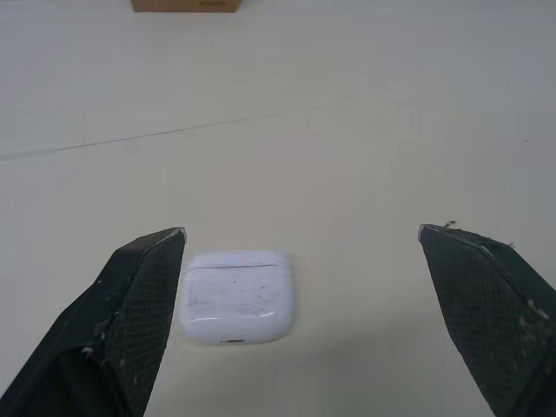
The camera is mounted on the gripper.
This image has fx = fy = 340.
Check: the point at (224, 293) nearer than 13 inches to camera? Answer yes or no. yes
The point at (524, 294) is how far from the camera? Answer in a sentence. The estimated depth of the point at (524, 294) from the camera is 2.4 inches.
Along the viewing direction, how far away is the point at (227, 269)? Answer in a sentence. The point at (227, 269) lies at roughly 6.2 inches from the camera.
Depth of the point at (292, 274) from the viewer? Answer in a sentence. Relative to the camera, the point at (292, 274) sits at a depth of 7.0 inches.
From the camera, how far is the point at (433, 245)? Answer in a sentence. From where the picture was taken, the point at (433, 245) is about 3.7 inches away.
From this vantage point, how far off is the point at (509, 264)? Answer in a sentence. The estimated depth of the point at (509, 264) from the camera is 2.7 inches.
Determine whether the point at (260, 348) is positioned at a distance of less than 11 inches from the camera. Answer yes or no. yes
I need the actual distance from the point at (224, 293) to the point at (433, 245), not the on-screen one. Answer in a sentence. In the real scene, the point at (224, 293) and the point at (433, 245) are separated by 3.6 inches, point to point.
